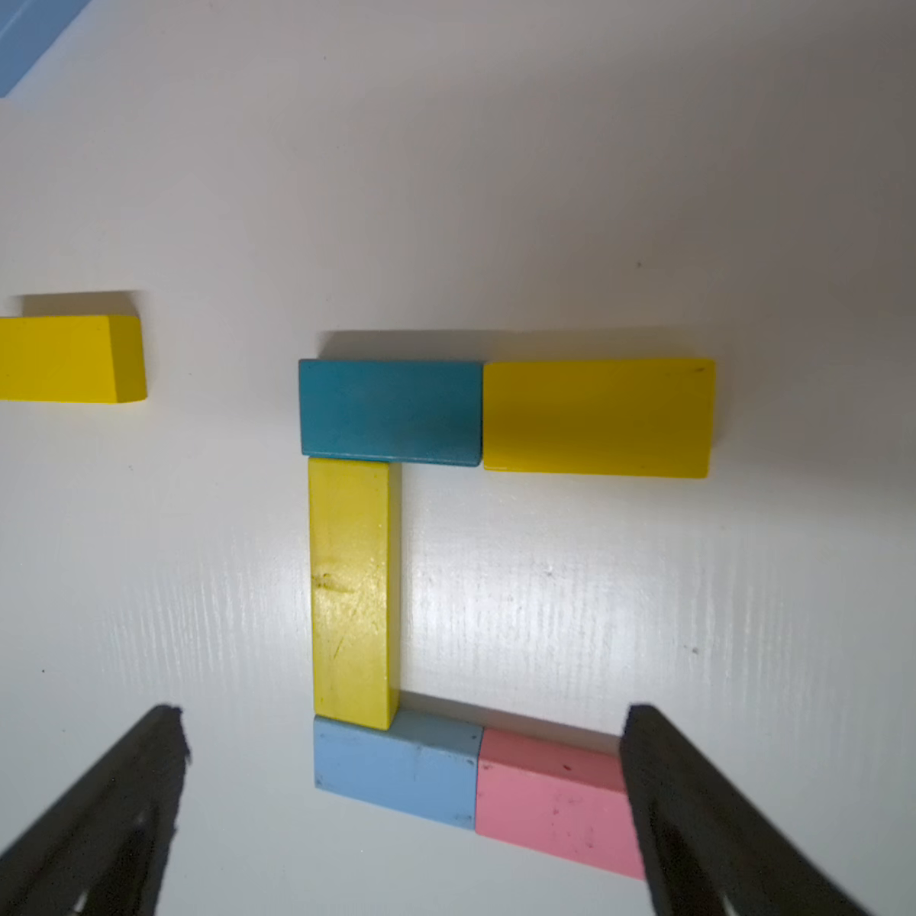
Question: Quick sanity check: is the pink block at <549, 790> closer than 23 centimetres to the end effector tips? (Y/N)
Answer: Y.

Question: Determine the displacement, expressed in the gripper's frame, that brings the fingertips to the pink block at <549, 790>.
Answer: 4.9 centimetres to the right / 7.6 centimetres down / 4.0 centimetres forward.

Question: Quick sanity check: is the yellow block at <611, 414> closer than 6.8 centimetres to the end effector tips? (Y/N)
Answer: N.

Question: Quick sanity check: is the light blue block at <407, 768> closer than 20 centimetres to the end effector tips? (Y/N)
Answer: Y.

